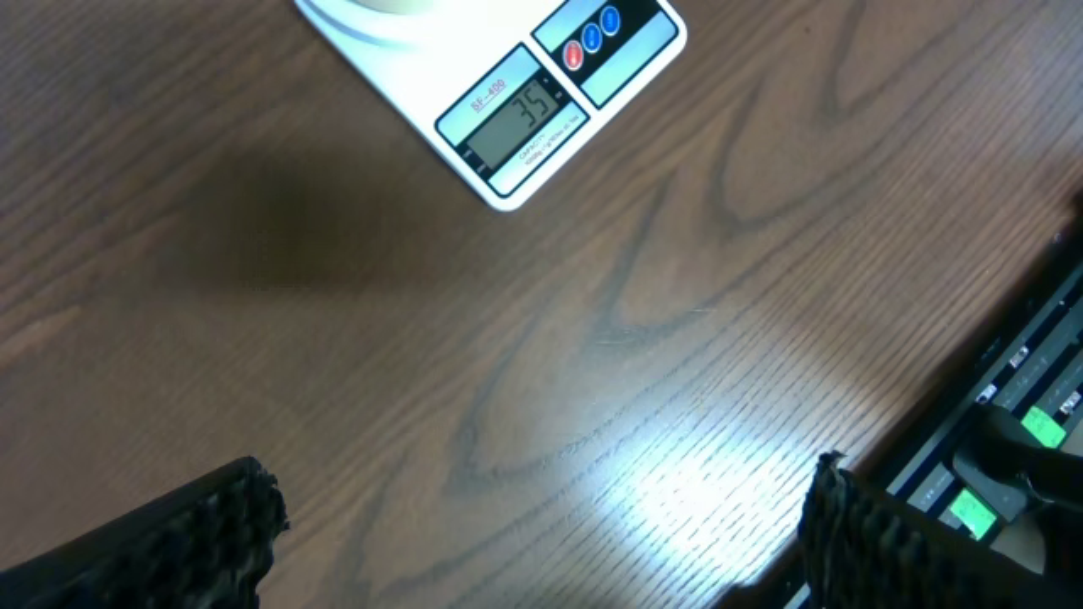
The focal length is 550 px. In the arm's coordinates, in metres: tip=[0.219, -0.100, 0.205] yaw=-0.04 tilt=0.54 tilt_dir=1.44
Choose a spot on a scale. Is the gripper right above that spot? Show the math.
Scale: pixel (510, 75)
Where the gripper would land: (521, 396)
Error right in the picture ≈ -0.010 m
Error up in the picture ≈ 0.174 m
Picture right, in the arm's axes = (cos(yaw), sin(yaw)) = (cos(-0.04), sin(-0.04)) = (0.999, -0.040)
Picture up, in the arm's axes = (-sin(yaw), cos(yaw)) = (0.040, 0.999)
Move = error right · picture right + error up · picture up = -0.010 · (0.999, -0.040) + 0.174 · (0.040, 0.999) = (-0.003, 0.174) m
Goal = tip + move = (0.219, -0.100) + (-0.003, 0.174) = (0.216, 0.074) m
Length of the move = √((-0.003)² + 0.174²) = 0.174 m
Lined up (within 0.02 m)? 0.174 ≥ 0.02, so no
